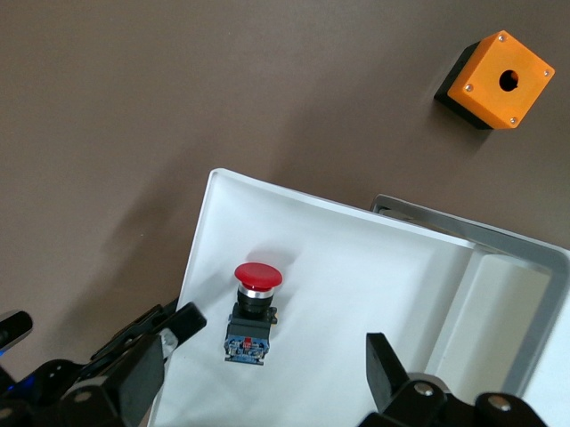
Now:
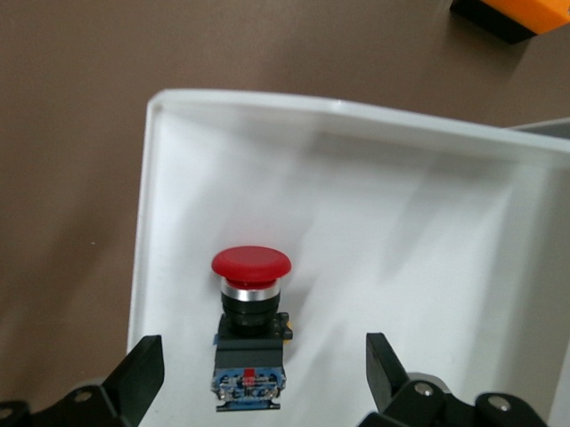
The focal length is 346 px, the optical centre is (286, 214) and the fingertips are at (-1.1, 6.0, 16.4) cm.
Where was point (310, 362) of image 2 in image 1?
[287, 341]
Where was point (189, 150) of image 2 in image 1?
[231, 200]
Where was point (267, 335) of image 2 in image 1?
[261, 319]
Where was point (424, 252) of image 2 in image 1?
[370, 281]
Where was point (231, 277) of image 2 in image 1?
[245, 282]
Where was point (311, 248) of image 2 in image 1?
[297, 269]
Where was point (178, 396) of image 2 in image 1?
[201, 349]
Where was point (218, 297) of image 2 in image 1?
[235, 291]
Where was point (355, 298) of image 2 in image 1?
[322, 304]
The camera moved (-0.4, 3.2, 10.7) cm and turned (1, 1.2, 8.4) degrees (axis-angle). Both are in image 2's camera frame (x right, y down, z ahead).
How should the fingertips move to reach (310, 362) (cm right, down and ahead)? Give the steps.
Same point in image 1: (287, 341)
Lens distortion: small
Without the rotation = (287, 341) rotated by (-1, -1.2, -8.4) degrees = (299, 347)
Shift in y = 347 - 362 = -15 px
Pixels from centre = 347 - 214 = 133 px
Depth = (focal length * move down - pixels from centre * move ahead) / shift = (346 * 3.2 - 133 * 10.7) / (-15) = (1107.2 - 1423.1) / (-15) = -315.9 / (-15) = 21.1 cm
Right of the camera = (x - centre x) * depth / focal length = (310 - 286) * 21.1 / 346 = 1.5 cm
Down from the camera = (y - centre y) * depth / focal length = (362 - 214) * 21.1 / 346 = 9.0 cm
Offset = (right, down, depth) - fingertips = (1.5, 9.0, 21.1) - (-1.1, 6.0, 16.4) = (2.6, 3.0, 4.7) cm
Between the fingers? no
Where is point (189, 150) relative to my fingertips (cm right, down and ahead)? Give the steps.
Same point in image 1: (231, 200)
Lens distortion: small
Without the rotation = (231, 200) rotated by (-1, -1.2, -8.4) degrees = (223, 215)
Shift in y = 215 - 150 = 65 px
Pixels from centre = 215 - 214 = 1 px
Depth = (focal length * move down - pixels from centre * move ahead) / shift = (346 * 3.2 - 1 * 10.7) / 65 = (1107.2 - 10.7) / 65 = 1096.5 / 65 = 16.9 cm
Right of the camera = (x - centre x) * depth / focal length = (189 - 286) * 16.9 / 346 = -4.7 cm
Down from the camera = (y - centre y) * depth / focal length = (150 - 214) * 16.9 / 346 = -3.1 cm
Offset = (right, down, depth) - fingertips = (-4.7, -3.1, 16.9) - (-1.1, 6.0, 16.4) = (-3.6, -9.1, 0.5) cm
Between the fingers? no
